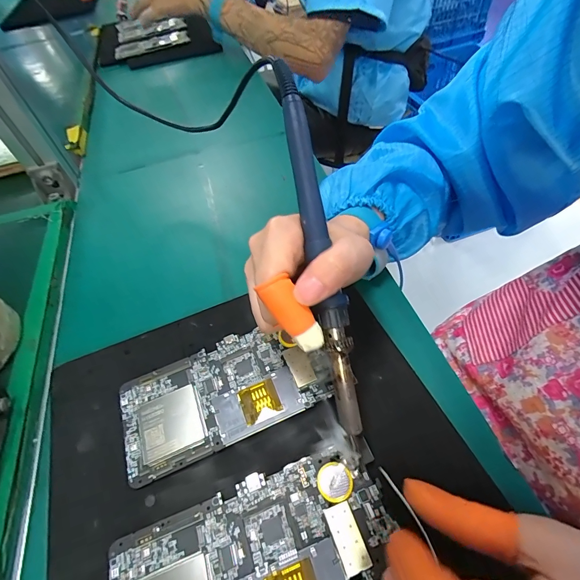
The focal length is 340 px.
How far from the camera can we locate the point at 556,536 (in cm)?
13.8

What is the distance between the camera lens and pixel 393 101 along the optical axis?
0.790 meters

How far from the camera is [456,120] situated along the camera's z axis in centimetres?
31.0

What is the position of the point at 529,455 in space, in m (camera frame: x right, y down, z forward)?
(0.200, 0.138, 0.280)

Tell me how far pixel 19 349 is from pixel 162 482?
16.8 cm

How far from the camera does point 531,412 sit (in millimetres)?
265

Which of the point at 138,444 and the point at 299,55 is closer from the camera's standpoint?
the point at 138,444

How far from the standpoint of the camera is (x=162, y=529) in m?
0.190

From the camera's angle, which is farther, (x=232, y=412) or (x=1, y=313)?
(x=1, y=313)

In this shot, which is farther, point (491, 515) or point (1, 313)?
point (1, 313)

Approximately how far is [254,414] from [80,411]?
0.423 feet

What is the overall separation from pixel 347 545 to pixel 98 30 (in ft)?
3.660

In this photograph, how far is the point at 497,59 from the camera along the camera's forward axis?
0.822ft

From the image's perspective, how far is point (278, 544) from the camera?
179mm

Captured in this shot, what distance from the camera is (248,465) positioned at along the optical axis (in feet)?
0.673

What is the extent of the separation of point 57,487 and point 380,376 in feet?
0.722

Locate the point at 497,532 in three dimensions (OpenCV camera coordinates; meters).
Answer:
(0.089, 0.104, 0.144)

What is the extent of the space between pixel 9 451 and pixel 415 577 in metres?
0.252

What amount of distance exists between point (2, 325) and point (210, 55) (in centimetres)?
65.3

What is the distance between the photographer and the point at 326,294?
0.178 metres

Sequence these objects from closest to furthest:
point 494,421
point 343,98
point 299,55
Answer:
1. point 494,421
2. point 299,55
3. point 343,98

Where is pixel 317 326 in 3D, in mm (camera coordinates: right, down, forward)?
(15, 20, 184)

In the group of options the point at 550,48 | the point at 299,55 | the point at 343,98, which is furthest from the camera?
the point at 343,98
